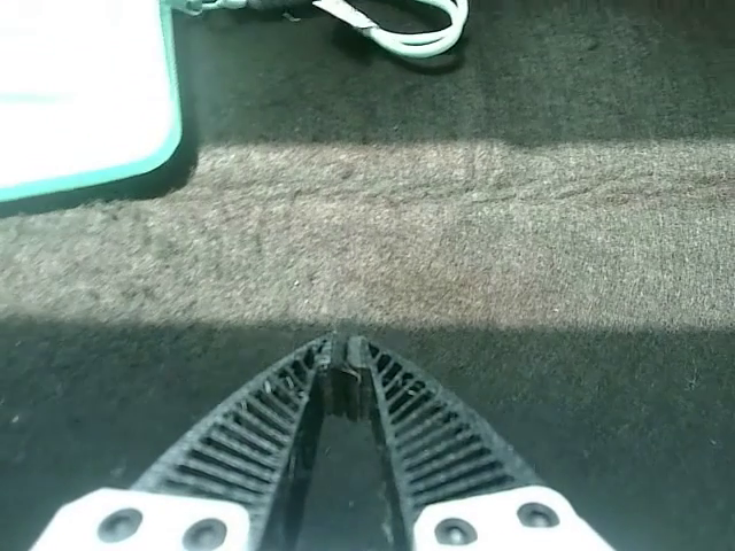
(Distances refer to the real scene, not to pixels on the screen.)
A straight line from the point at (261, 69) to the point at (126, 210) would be 0.10m long.
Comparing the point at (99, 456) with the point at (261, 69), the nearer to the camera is the point at (99, 456).
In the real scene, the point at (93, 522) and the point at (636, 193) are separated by 0.27m, point to point.
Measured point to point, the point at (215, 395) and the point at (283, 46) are 0.19m apart.
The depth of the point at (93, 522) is 0.07m.
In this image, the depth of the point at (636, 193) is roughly 0.26m.
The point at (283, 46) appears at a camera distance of 0.29m.
